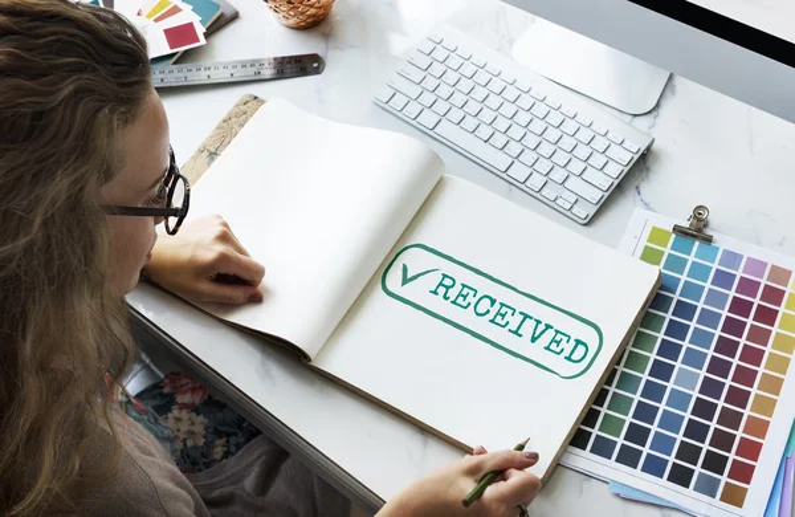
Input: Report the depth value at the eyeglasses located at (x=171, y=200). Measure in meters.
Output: Approximately 1.230m
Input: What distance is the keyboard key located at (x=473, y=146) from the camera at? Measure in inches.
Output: Approximately 56.3in
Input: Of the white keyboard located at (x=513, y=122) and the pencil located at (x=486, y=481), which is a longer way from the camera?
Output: The white keyboard
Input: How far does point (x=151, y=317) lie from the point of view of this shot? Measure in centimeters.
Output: Approximately 134.8cm
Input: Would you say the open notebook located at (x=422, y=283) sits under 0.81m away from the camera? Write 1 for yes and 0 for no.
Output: 0
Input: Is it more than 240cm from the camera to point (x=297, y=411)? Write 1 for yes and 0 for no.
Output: 0
